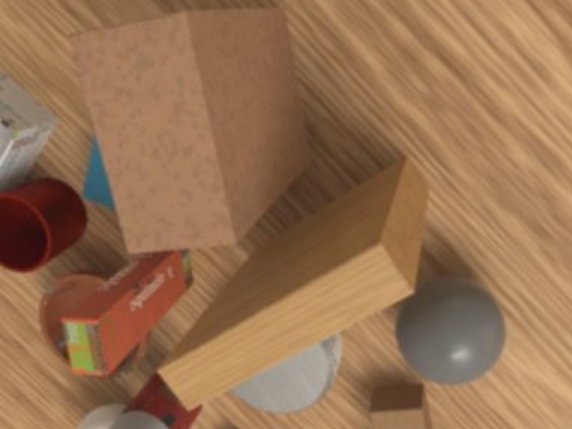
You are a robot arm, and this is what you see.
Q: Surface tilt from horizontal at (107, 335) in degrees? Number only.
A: 89
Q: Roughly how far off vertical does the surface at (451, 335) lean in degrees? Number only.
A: 67
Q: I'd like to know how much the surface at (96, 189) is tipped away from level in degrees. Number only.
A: 0
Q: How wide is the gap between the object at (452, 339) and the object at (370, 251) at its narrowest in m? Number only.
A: 0.043
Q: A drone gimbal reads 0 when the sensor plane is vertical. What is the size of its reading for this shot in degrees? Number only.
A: 67
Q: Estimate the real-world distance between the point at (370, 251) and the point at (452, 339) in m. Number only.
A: 0.133
